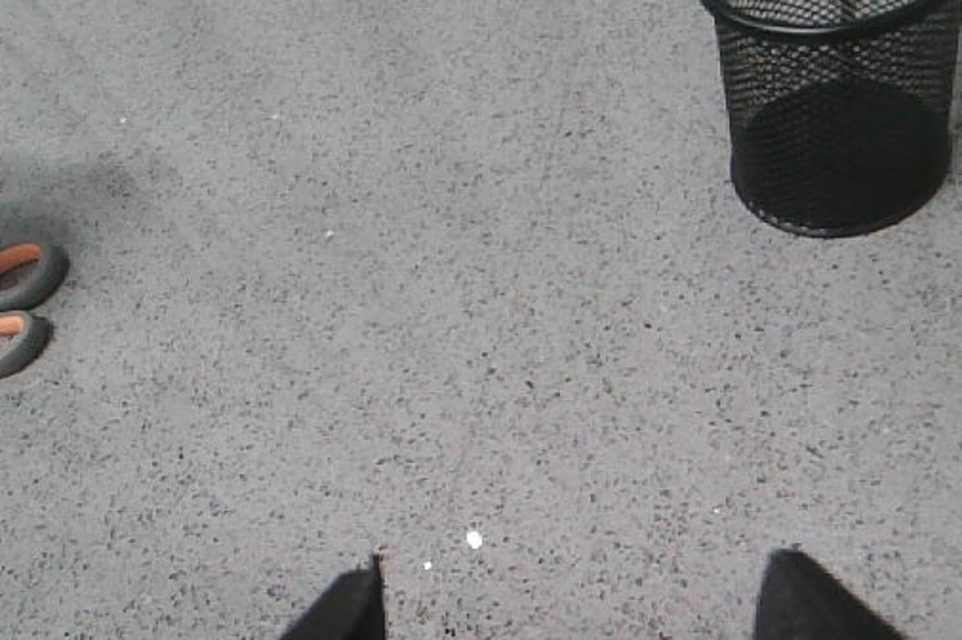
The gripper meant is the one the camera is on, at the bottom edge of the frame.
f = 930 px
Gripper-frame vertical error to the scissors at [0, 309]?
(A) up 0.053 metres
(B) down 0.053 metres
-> (B) down 0.053 metres
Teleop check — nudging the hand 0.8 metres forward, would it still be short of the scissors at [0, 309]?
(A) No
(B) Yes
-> (A) No
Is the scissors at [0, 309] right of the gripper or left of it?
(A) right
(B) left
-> (B) left
